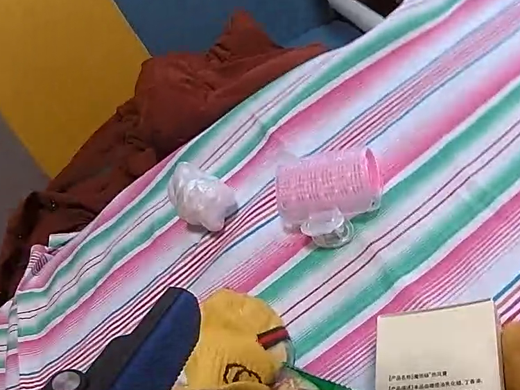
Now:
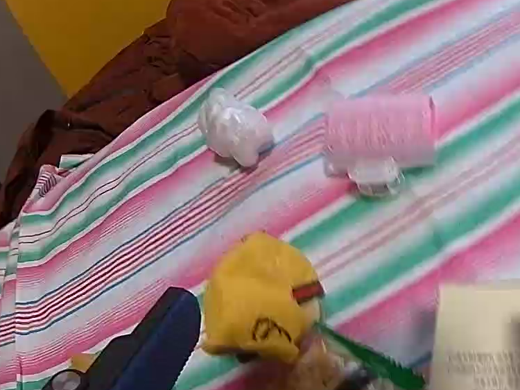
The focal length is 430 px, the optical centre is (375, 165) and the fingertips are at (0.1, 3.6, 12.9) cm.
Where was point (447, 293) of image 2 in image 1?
[384, 321]
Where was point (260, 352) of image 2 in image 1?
out of view
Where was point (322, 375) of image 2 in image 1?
out of view
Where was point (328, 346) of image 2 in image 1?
[297, 384]
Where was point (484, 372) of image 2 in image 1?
out of view
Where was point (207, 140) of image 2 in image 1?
[178, 211]
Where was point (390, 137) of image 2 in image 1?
[335, 191]
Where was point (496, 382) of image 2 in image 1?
out of view
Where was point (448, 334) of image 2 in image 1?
[387, 358]
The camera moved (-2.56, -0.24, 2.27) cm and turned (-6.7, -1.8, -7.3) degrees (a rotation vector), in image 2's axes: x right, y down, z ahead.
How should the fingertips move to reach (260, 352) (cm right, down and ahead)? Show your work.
In image 1: out of view, so can't triangulate
Depth ≈ 17.7 cm
Right of the camera ≈ -5.3 cm
Down from the camera ≈ 8.5 cm
From the fingertips = (right, down, depth) - fingertips = (-5.3, 8.5, 17.7) - (0.1, 3.6, 12.9) = (-5.4, 4.9, 4.8) cm
Would closing now pinch that exact spot? no
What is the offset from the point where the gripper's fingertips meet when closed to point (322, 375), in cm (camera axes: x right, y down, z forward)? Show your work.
In image 1: out of view, so can't triangulate
Depth ≈ 18.2 cm
Right of the camera ≈ -2.5 cm
Down from the camera ≈ 9.7 cm
From the fingertips = (right, down, depth) - fingertips = (-2.5, 9.7, 18.2) - (0.1, 3.6, 12.9) = (-2.6, 6.1, 5.3) cm
Would closing now pinch that exact spot? no
